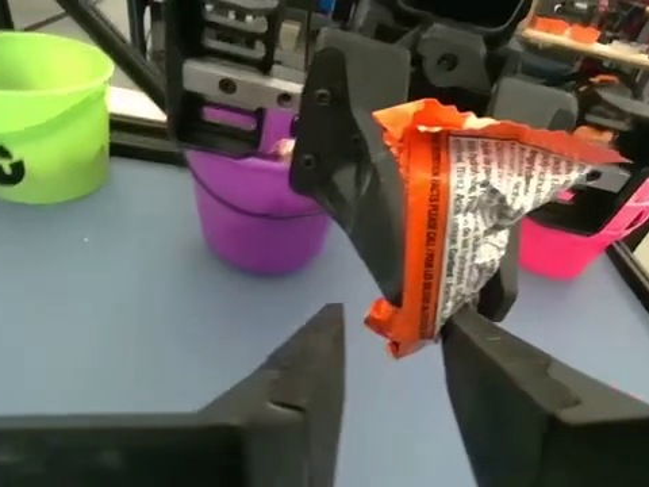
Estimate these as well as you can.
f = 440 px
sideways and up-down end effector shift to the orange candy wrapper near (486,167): 19 mm right, 38 mm up
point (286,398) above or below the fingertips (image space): below
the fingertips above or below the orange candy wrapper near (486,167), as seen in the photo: below
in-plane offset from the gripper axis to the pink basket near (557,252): 211 mm right, 116 mm down
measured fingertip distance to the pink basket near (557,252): 419 mm
